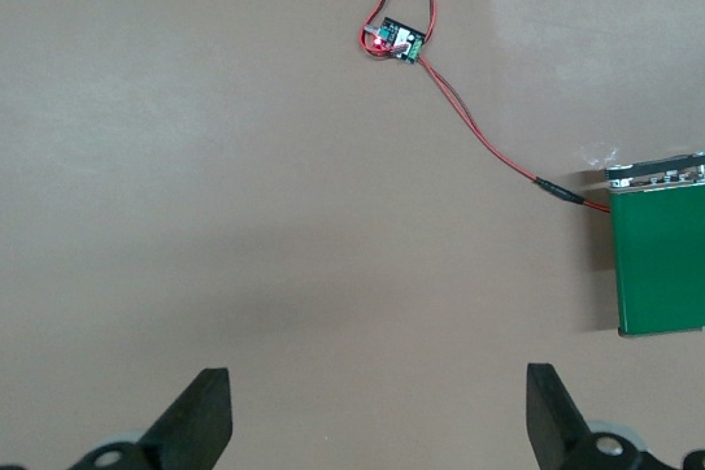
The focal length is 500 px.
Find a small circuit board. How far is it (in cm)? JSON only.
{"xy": [404, 39], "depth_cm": 54.3}
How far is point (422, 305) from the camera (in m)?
0.59
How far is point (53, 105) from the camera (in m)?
0.57
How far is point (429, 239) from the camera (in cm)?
58.1
